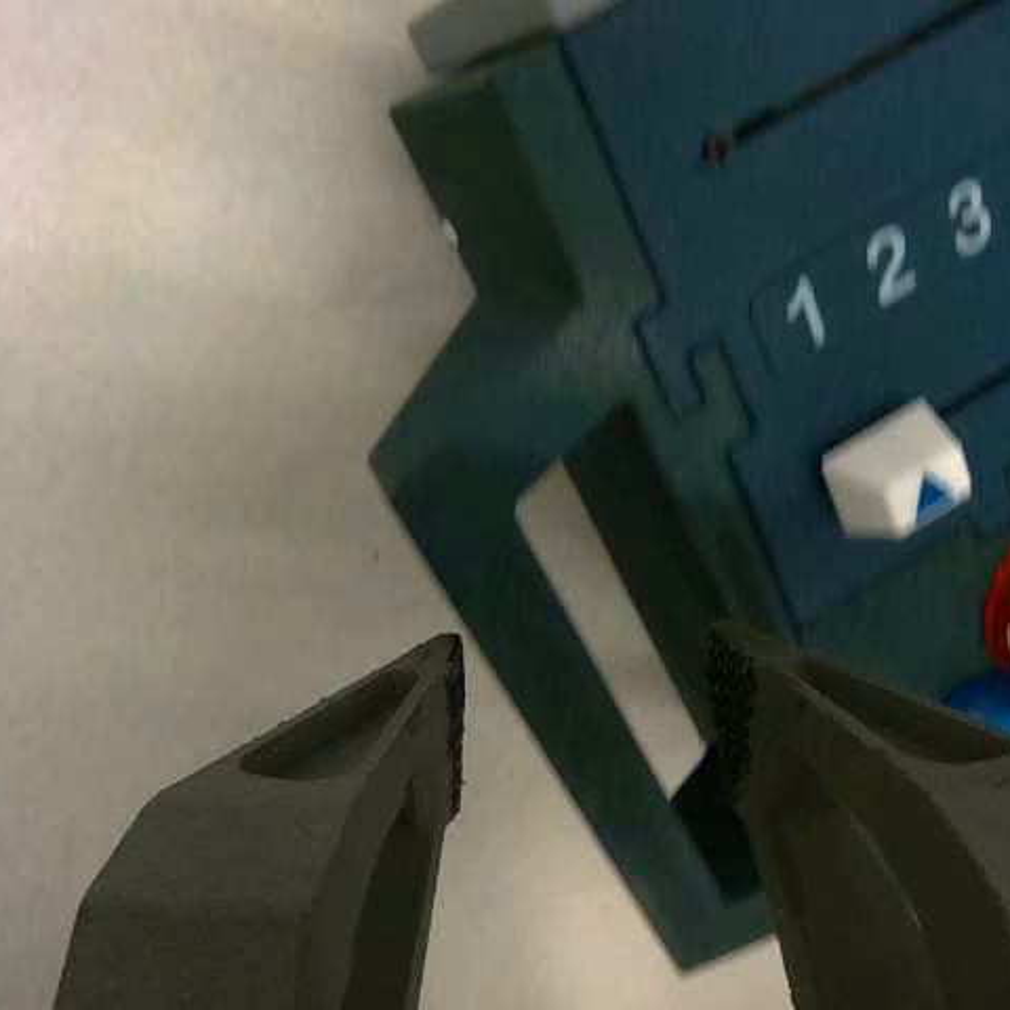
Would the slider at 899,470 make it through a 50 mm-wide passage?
yes

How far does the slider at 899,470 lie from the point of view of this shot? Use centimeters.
Estimated at 13.4 cm.

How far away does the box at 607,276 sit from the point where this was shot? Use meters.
Depth: 0.124 m.

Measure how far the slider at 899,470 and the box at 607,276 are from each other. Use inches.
Around 2.1 in.

